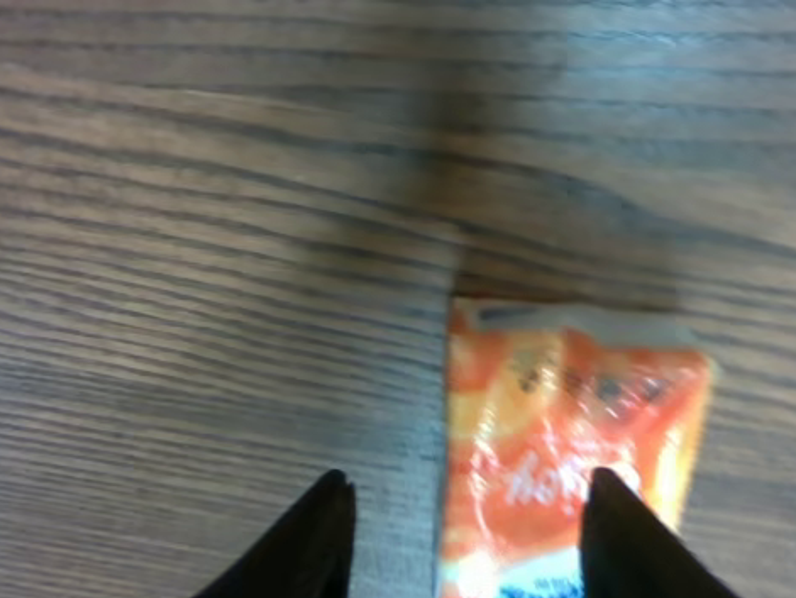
For alignment with the orange packet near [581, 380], how should the TCP move sideways and vertically in the tool frame?
A) 1 inch left / 0 inches up B) 1 inch right / 0 inches up
B) 1 inch right / 0 inches up
After a 0.5 inches push forward along its pointing axis, is the end effector still shy of the orange packet?
A) Yes B) No
A) Yes
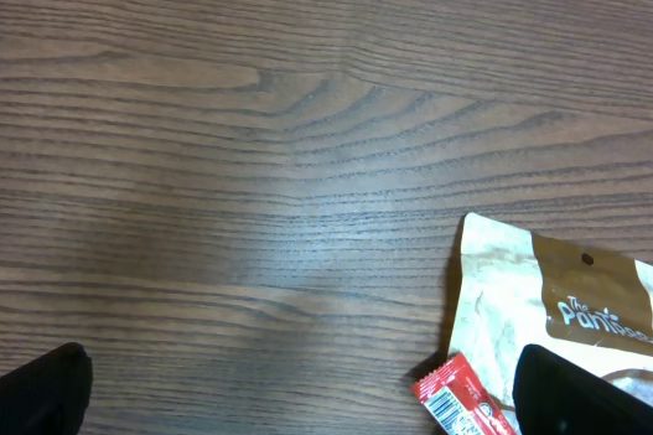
For alignment with the red wrapper, how should the TCP move sideways and vertically in the tool frame?
A) 3 inches left / 4 inches up B) 3 inches right / 4 inches up C) 3 inches left / 4 inches down D) 3 inches right / 4 inches down
D) 3 inches right / 4 inches down
After a 2 inches push forward along its pointing axis, is the end effector still shy of the red wrapper?
A) Yes B) No
A) Yes
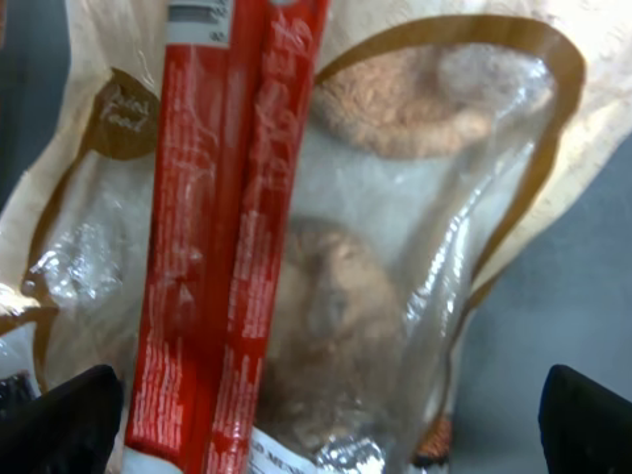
For alignment with the red-edged packet near [298, 19], how should the TCP move sideways and vertically in the tool frame?
A) 0 inches left / 3 inches down B) 0 inches left / 3 inches up
B) 0 inches left / 3 inches up
